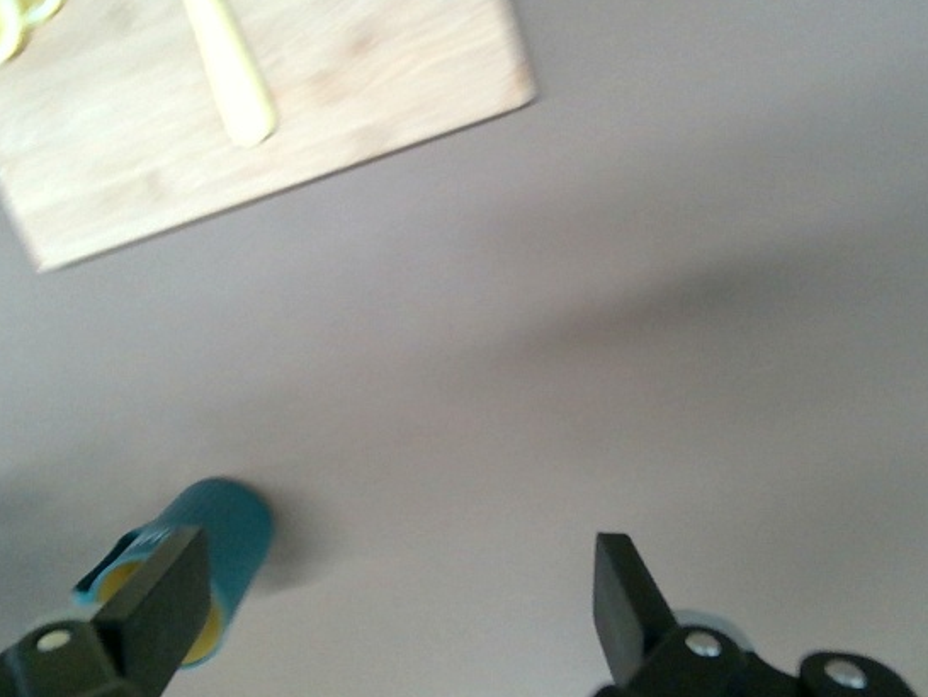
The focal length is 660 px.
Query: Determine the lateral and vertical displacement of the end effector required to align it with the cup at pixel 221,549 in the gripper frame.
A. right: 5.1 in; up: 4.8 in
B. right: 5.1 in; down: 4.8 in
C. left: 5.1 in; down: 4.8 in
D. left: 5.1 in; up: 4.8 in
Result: C. left: 5.1 in; down: 4.8 in
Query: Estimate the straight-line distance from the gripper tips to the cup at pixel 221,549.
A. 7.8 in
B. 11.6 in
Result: B. 11.6 in
